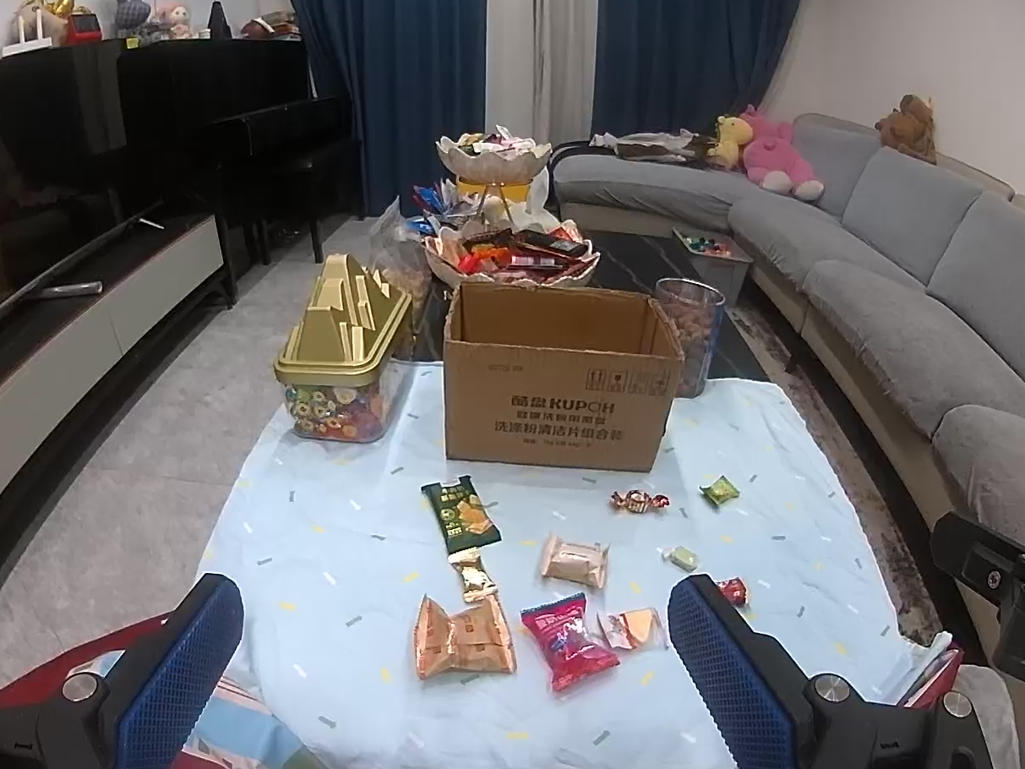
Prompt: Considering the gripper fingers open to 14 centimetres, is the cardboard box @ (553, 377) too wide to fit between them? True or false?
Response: True

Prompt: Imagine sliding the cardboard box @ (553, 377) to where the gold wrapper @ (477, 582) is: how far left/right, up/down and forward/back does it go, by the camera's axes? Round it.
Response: Left 7 centimetres, down 18 centimetres and back 5 centimetres

